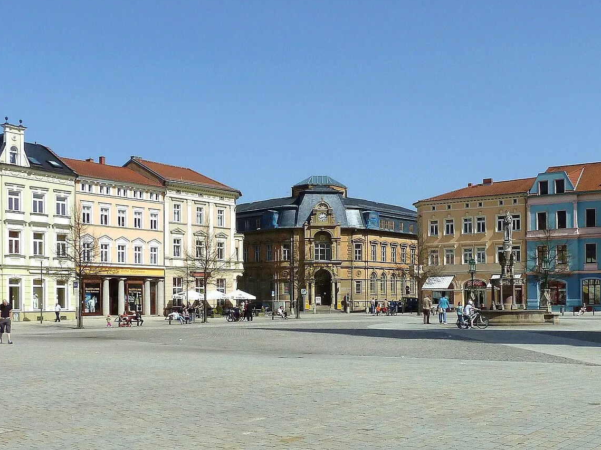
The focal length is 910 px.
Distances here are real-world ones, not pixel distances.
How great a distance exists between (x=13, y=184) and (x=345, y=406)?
5540cm

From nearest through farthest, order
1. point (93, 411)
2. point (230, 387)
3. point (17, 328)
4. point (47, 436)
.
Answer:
point (47, 436) < point (93, 411) < point (230, 387) < point (17, 328)

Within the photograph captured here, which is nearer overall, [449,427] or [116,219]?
[449,427]

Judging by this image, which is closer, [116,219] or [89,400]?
[89,400]

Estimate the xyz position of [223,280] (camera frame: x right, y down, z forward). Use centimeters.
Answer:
(-649, 474, 7833)

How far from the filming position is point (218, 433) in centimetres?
1023

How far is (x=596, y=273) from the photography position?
75.8 meters

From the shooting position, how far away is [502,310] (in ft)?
140

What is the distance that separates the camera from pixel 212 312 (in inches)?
2861

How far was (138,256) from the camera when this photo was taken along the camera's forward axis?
72286 millimetres

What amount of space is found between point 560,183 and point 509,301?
37.0 metres

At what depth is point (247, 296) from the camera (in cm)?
6837

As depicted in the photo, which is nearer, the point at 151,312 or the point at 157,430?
the point at 157,430

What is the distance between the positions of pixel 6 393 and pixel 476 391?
729cm

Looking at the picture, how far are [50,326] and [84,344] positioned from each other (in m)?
23.9

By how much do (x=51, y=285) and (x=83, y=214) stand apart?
587 cm

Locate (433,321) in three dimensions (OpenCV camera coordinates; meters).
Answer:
(8.09, 5.83, 55.01)

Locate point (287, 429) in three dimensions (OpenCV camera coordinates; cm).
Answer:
(-14, 233, 1043)

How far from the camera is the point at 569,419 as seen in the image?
10.9 metres

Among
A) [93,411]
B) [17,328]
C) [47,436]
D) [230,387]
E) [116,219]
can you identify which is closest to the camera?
[47,436]

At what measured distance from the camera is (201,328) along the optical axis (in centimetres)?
4667

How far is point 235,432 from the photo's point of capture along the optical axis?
1031 cm

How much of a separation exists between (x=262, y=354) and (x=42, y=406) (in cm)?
1195
